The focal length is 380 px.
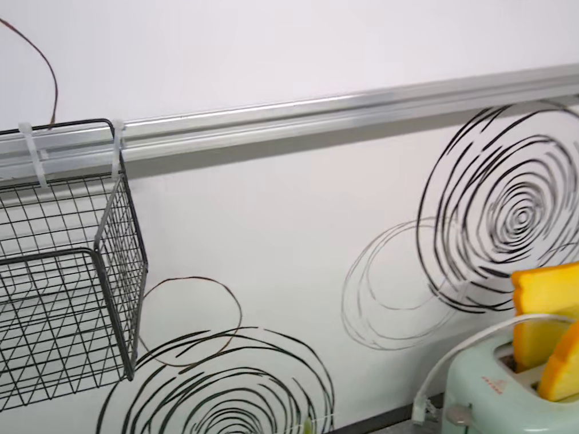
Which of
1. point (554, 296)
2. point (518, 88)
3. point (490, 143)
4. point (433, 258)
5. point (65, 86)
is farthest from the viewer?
point (433, 258)

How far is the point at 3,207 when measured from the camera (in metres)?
0.329

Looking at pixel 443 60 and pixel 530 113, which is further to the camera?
pixel 530 113

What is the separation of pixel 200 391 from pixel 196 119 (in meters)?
0.324

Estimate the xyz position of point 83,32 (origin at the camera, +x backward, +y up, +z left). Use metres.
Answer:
(-0.341, 0.143, 0.171)

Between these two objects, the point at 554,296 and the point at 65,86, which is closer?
the point at 65,86

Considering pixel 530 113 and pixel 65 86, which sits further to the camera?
pixel 530 113

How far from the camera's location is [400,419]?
1.812ft

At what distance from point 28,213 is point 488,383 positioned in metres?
0.451

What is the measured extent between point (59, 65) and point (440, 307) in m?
0.530

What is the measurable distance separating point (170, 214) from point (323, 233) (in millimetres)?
177

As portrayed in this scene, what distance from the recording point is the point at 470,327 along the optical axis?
578 mm

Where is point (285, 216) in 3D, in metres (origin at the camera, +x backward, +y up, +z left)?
(-0.446, -0.001, 0.004)

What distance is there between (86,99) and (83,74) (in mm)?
19

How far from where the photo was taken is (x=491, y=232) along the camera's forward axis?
1.758ft

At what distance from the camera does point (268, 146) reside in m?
0.414

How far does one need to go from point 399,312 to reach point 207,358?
0.271 metres

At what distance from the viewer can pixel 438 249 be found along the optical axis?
522 millimetres

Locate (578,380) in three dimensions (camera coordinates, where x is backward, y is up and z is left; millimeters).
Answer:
(-340, -145, -274)

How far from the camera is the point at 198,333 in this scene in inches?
18.25

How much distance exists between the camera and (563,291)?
1.295 feet

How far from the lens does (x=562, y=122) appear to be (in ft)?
1.663

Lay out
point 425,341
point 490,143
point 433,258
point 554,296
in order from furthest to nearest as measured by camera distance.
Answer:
1. point 425,341
2. point 433,258
3. point 490,143
4. point 554,296
